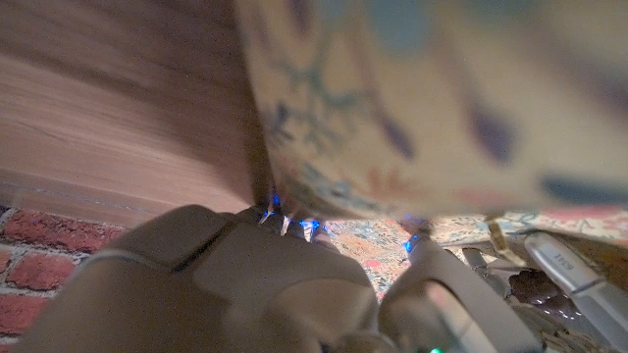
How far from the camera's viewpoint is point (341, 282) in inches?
2.59

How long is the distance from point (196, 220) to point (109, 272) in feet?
0.072

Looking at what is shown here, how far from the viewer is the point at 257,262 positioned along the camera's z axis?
0.064 meters

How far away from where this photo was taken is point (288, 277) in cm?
6.3

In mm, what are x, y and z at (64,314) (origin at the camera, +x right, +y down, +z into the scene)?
(-52, 25, 45)

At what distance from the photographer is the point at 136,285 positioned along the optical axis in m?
0.050

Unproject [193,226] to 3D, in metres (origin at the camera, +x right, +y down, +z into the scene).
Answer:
(-0.038, 0.012, 0.066)

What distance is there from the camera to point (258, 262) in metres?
0.064

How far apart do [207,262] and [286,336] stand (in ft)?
0.091

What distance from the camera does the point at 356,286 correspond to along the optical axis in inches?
2.60

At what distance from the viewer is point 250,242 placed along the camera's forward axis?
0.068 meters

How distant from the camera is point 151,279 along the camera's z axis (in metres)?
0.052

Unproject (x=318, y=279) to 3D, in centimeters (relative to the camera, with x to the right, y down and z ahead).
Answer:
(0.0, 2.6, 6.4)

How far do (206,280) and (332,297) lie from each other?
0.034 m

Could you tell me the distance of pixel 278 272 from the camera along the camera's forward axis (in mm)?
63

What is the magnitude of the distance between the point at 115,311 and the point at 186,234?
0.021 metres
